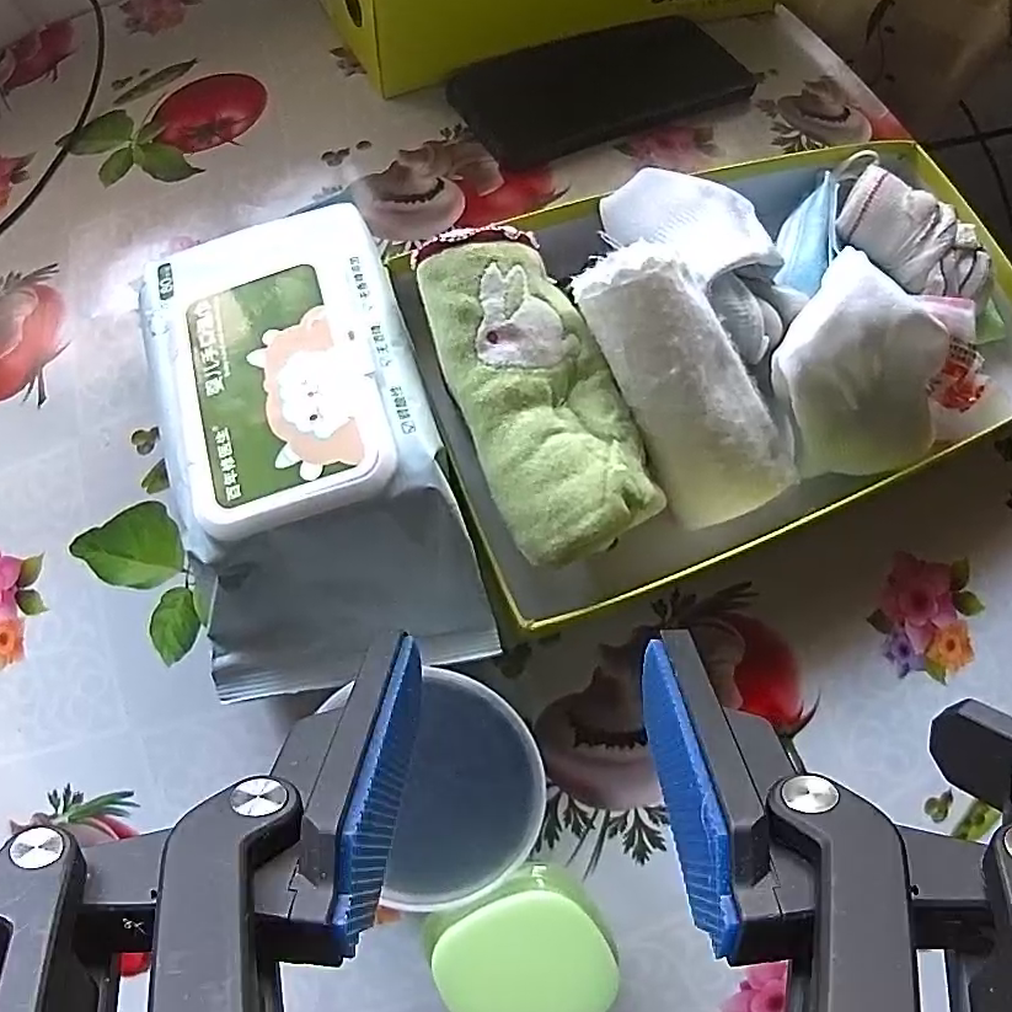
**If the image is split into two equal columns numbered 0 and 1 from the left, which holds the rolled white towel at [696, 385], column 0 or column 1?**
column 1

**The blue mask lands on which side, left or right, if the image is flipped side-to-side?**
left

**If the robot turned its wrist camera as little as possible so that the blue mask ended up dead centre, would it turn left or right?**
right

